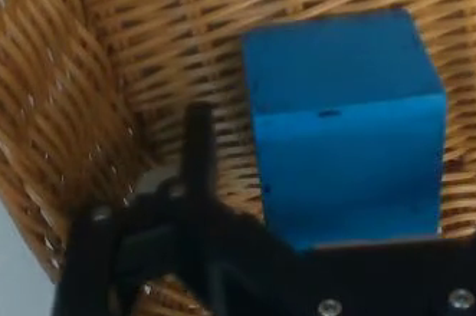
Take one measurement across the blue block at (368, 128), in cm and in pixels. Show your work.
Physical span ≈ 5.0 cm
Opposite edges: (255, 144), (444, 118)
Span in the image = sqrt((444 - 255)^2 + (144 - 118)^2) = 191 px
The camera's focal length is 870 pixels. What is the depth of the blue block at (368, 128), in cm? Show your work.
Distance from the camera = focal length * physical span / span in the image = 870 * 5.0 / 191 = 22.8 cm
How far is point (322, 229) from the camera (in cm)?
25.2
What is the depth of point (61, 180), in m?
0.257
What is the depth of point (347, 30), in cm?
25.7
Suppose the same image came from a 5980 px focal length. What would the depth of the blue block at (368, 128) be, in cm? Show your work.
Distance from the camera = focal length * physical span / span in the image = 5980 * 5.0 / 191 = 156.5 cm
